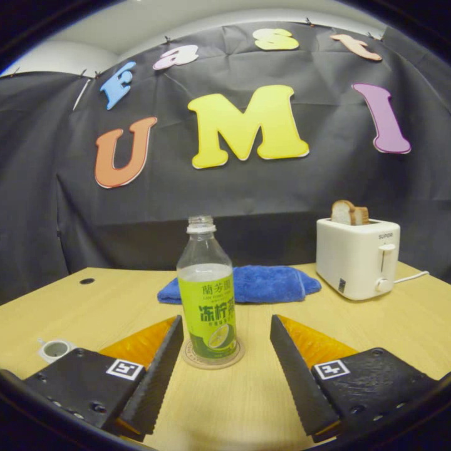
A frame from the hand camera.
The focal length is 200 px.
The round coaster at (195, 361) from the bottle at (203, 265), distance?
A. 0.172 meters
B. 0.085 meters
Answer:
A
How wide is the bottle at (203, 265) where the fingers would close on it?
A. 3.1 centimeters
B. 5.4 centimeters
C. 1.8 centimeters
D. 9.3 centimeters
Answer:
B
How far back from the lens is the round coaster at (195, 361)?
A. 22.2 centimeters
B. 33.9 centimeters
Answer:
A
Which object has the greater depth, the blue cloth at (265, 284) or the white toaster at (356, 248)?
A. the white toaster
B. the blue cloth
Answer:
B
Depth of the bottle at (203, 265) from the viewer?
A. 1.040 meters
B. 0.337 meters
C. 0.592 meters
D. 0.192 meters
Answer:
D
